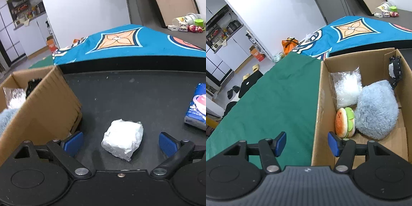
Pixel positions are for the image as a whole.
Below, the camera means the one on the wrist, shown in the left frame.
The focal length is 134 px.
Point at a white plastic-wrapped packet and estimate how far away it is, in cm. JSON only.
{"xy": [123, 139], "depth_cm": 13.9}
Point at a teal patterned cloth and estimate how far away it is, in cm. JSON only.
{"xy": [126, 42], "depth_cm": 40.1}
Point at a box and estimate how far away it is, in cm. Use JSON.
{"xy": [42, 111], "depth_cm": 12.4}
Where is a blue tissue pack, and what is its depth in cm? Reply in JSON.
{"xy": [205, 108], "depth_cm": 14.5}
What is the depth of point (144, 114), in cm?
18.9
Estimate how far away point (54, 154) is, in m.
0.069
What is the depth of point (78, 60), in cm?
38.9
